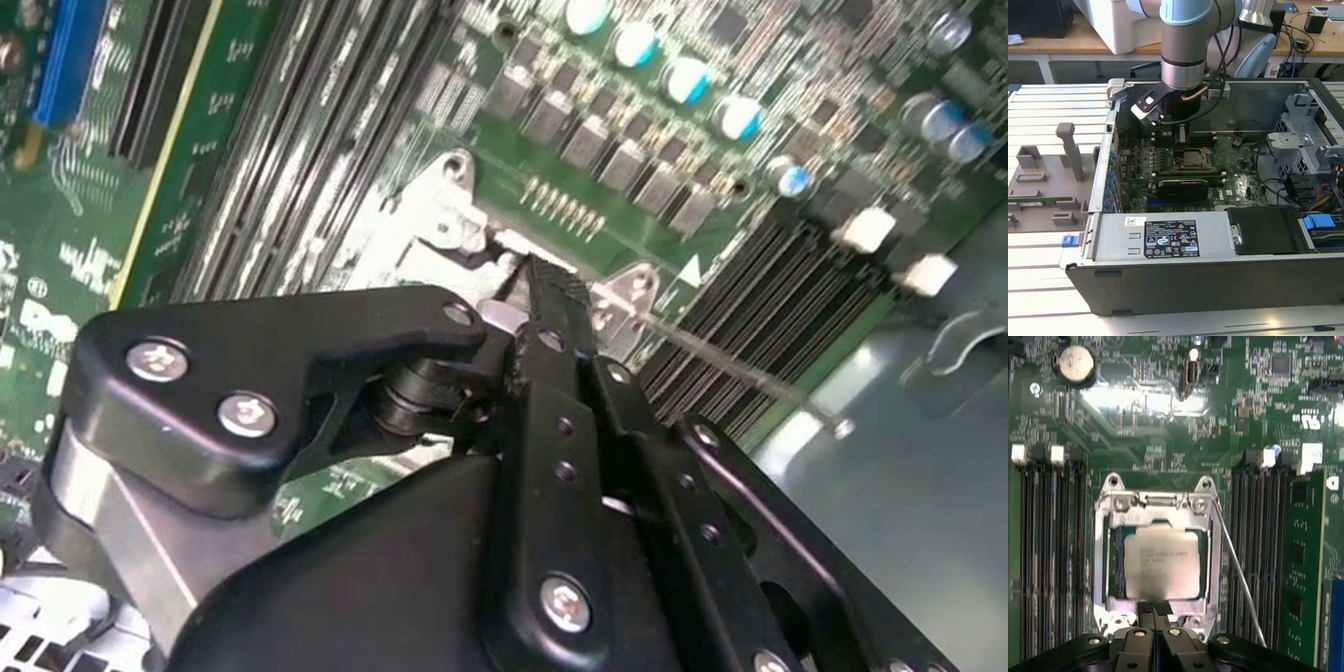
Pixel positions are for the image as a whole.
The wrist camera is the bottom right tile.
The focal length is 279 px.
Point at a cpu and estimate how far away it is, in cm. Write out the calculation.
Position in the image: (1163, 561)
Edge pixels: (1124, 561), (1200, 561)
Apparent size = 1200 - 1124 = 76 px
Real size: about 4.5 cm
Depth = focal length * real size / apparent size = 279 * 4.5 / 76 = 16.5 cm
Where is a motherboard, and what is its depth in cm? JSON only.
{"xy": [1144, 427], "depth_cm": 16.8}
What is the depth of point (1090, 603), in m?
0.168
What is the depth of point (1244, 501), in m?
0.169
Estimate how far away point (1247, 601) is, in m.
0.172
